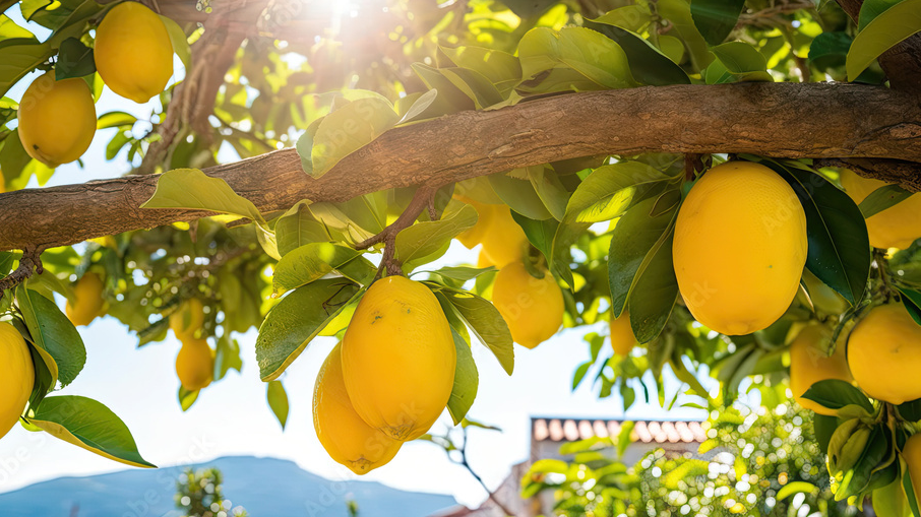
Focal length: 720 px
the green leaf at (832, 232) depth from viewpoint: 43.6 centimetres.
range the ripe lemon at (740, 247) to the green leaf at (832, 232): 10.4 centimetres.
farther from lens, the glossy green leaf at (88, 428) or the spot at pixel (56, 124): The spot at pixel (56, 124).
